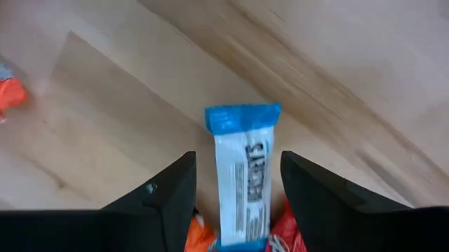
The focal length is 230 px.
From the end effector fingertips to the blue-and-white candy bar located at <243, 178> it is 1.1 cm.
